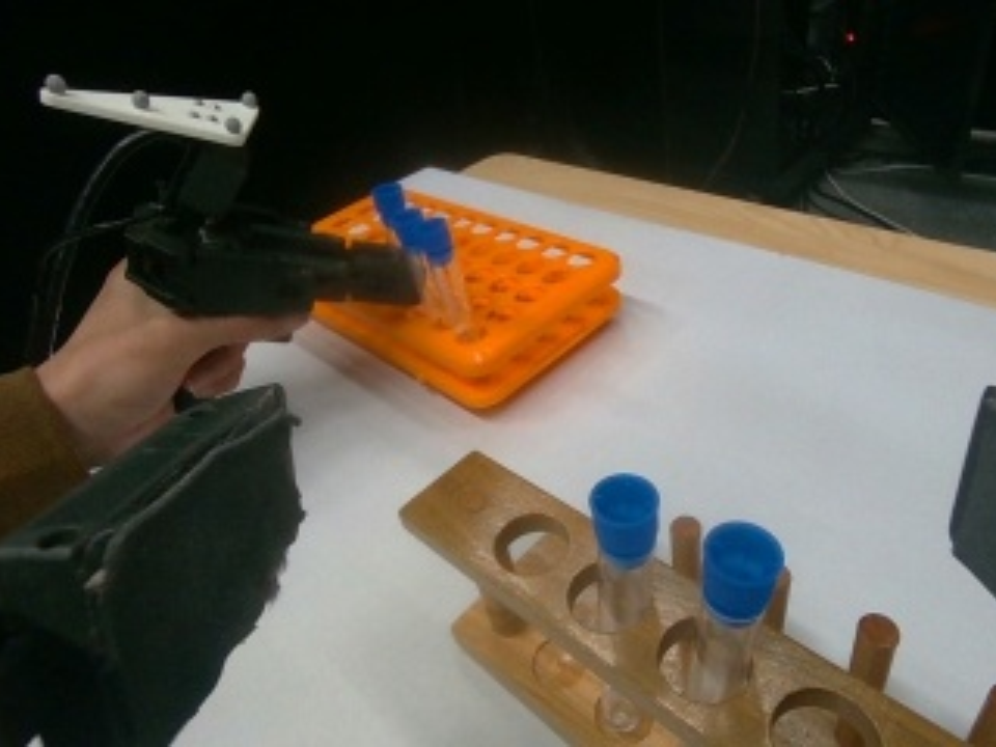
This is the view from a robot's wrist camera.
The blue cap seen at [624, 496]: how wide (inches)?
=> About 0.6 in
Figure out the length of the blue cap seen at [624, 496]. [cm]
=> About 2.1 cm
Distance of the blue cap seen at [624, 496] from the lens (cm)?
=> About 16.1 cm
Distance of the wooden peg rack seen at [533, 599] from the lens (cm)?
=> About 18.7 cm
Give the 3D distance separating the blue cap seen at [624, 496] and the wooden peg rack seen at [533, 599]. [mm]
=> About 47 mm
